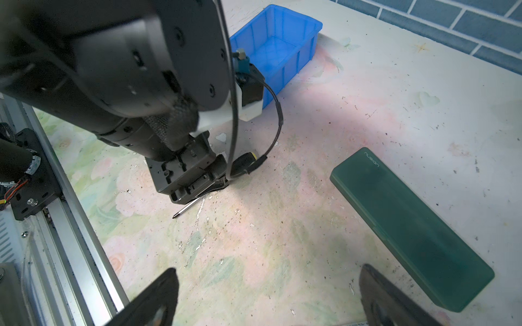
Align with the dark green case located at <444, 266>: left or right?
Right.
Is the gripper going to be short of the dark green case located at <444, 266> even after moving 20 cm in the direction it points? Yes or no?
No.
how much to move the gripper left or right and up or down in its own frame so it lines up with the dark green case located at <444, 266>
Right by 21.2 cm, down by 10.7 cm.
